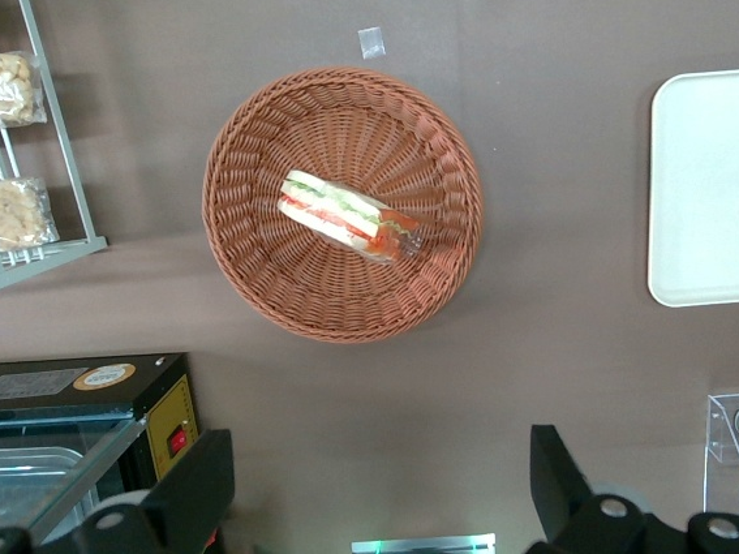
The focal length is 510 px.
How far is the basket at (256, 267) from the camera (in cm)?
53.7
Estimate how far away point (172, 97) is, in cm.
56.3
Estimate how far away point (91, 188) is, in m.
0.588
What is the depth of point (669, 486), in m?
0.662
